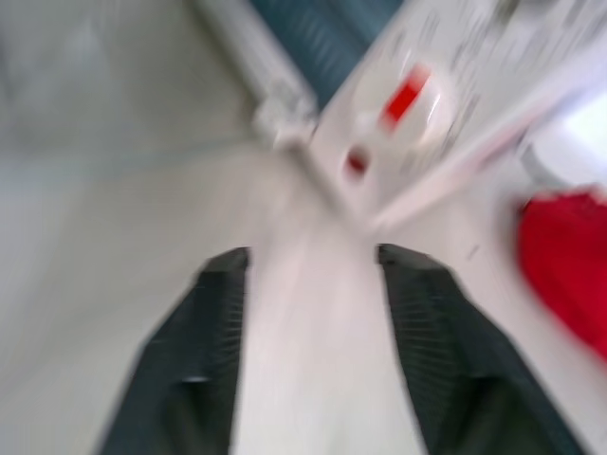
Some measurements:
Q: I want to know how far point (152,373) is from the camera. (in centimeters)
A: 6 centimeters
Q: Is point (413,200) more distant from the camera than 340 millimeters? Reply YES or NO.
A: NO
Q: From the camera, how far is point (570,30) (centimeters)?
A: 12 centimeters
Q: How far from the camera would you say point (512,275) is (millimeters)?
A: 301 millimeters
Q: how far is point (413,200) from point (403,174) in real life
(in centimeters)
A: 2 centimeters
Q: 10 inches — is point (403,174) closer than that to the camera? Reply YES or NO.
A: YES
